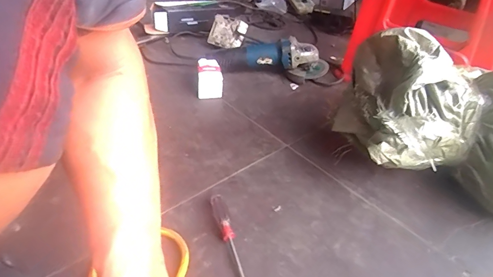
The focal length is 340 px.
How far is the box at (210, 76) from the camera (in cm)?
78.0
